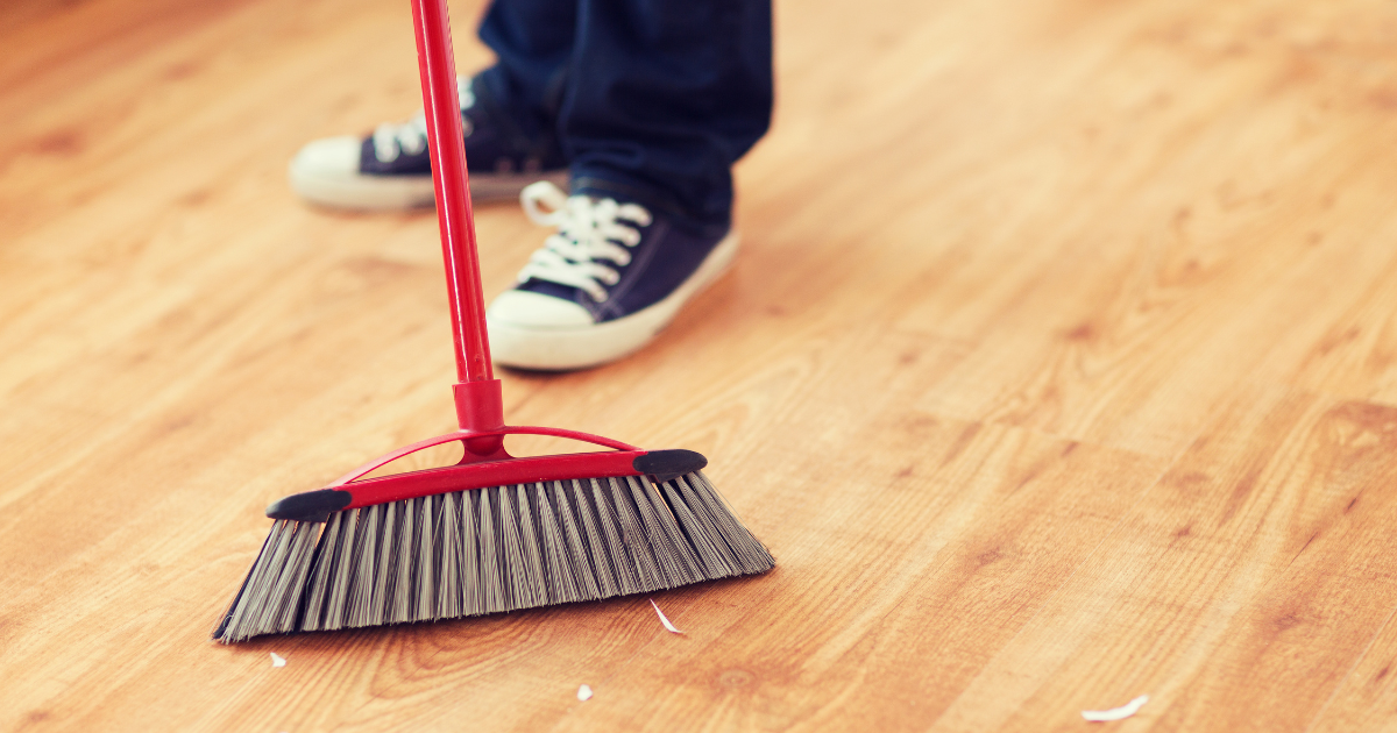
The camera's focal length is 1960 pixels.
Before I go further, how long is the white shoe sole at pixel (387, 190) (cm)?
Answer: I'd say 26.7 centimeters.
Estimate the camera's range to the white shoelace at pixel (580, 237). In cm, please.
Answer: Close to 163.0 centimeters.
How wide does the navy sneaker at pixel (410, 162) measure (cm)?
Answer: I'd estimate 8.9 centimeters.
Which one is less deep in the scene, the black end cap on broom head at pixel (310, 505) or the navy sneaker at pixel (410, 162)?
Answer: The black end cap on broom head is closer.
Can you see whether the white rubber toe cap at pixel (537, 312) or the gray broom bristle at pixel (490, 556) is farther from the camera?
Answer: The white rubber toe cap, I'd say.
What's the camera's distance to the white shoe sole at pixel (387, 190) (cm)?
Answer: Maybe 186.3 centimeters.
